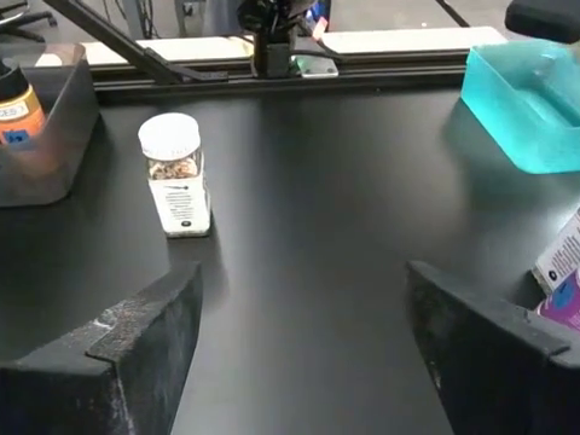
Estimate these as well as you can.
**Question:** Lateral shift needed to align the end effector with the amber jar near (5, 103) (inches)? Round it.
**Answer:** For the amber jar near (5, 103): 10 inches left.

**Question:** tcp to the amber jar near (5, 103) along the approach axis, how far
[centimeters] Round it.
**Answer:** It's 27 centimeters.

